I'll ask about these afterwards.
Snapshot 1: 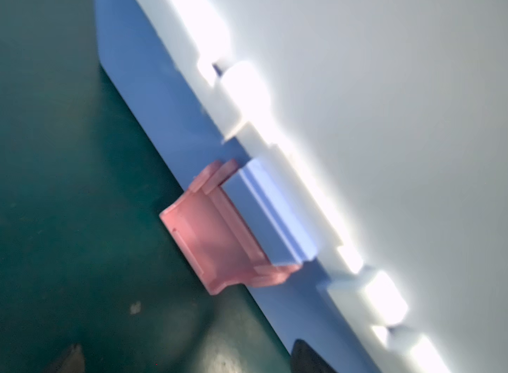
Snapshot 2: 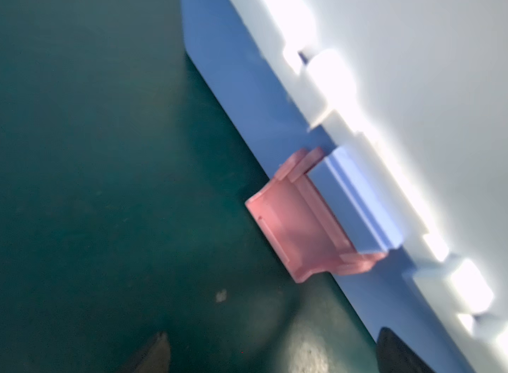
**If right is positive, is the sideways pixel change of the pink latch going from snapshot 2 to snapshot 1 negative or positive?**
negative

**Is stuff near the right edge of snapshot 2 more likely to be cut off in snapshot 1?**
no

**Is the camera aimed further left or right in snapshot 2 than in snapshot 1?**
left

